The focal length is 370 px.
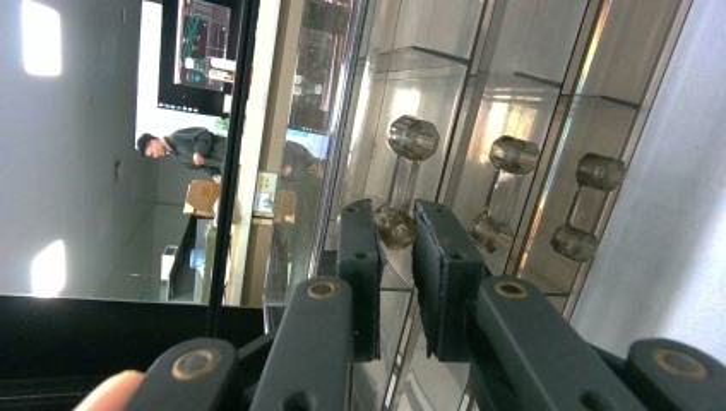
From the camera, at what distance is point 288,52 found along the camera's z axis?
1.374m

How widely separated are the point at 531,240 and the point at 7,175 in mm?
3336

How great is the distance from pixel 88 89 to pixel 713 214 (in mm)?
3758

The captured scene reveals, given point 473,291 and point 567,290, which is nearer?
point 473,291

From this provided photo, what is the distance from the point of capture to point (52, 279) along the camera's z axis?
2946mm

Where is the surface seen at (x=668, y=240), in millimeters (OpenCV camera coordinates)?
(98, 11, 118)

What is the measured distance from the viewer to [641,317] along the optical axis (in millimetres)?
124

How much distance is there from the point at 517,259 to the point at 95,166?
3835 mm

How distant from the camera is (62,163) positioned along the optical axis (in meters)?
2.838

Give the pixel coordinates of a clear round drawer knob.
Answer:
(394, 228)

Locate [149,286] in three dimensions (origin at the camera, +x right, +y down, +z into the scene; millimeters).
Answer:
(-1992, 756, 3456)

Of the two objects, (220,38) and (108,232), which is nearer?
(220,38)

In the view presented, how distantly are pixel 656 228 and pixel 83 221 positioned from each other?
12.847 ft

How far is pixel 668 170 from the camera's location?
0.395ft

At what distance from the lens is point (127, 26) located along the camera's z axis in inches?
121.39

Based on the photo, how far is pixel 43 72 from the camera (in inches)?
100.85

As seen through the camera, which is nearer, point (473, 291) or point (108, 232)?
point (473, 291)

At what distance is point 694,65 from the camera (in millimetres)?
116
